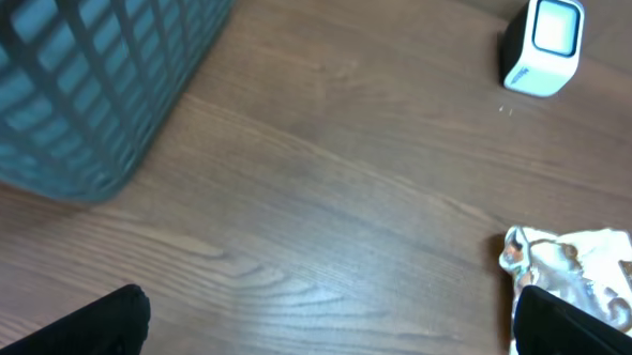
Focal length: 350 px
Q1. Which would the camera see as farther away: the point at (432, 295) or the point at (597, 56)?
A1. the point at (597, 56)

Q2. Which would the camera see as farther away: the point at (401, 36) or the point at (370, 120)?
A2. the point at (401, 36)

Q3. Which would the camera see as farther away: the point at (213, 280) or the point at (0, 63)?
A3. the point at (213, 280)

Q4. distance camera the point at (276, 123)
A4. about 44.1 cm

